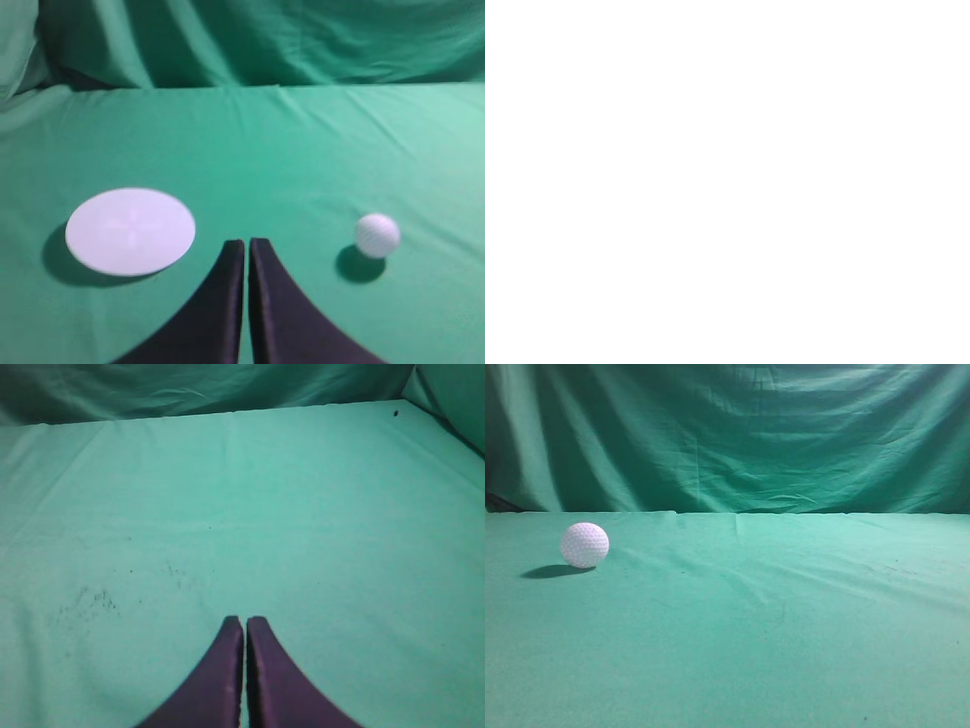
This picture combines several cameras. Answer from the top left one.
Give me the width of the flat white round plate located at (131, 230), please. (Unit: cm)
Close to 11.8 centimetres.

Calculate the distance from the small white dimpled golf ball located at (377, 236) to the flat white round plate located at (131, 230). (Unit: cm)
Approximately 22.8 centimetres.

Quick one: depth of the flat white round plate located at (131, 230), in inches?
That's 14.2 inches.

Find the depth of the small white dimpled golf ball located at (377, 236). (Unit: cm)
About 33.0 centimetres from the camera.

